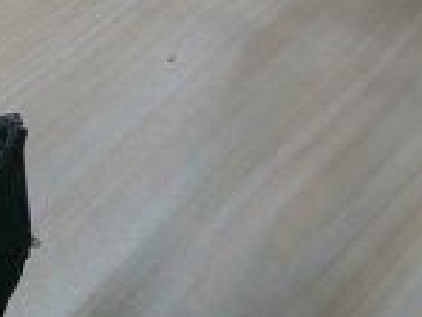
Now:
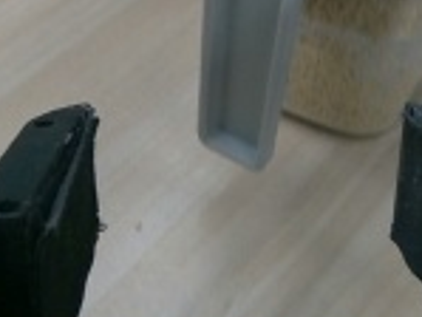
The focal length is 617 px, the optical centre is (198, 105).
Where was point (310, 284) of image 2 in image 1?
[376, 120]
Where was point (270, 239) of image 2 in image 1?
[327, 72]
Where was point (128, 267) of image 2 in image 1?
[161, 100]
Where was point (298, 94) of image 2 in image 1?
out of view
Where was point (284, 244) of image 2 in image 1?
[344, 78]
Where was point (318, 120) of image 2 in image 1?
out of view
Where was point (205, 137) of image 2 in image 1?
out of view
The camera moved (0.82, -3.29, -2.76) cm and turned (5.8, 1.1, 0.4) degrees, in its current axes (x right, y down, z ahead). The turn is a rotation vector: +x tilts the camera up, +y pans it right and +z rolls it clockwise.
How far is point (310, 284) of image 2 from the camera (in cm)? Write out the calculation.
In image 1: (376, 120)
Lens distortion: small
Corrected for the turn = (376, 120) rotated by (-5.8, -1.1, -0.4) degrees = (365, 181)
Disparity in y = 181 - 284 = -103 px
Pixels from centre = 181 - 105 = 76 px
Depth = (focal length × move down - pixels from centre × move ahead) / disparity = (617 × (-3.29) - 76 × (-2.76)) / (-103) = (-2029.93 - (-209.76)) / (-103) = -1820.17 / (-103) = 17.7 cm
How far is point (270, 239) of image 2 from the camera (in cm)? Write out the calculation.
In image 1: (327, 72)
Lens distortion: small
Corrected for the turn = (327, 72) rotated by (-5.8, -1.1, -0.4) degrees = (315, 134)
Disparity in y = 134 - 239 = -105 px
Pixels from centre = 134 - 105 = 29 px
Depth = (focal length × move down - pixels from centre × move ahead) / disparity = (617 × (-3.29) - 29 × (-2.76)) / (-105) = (-2029.93 - (-80.04)) / (-105) = -1949.89 / (-105) = 18.6 cm
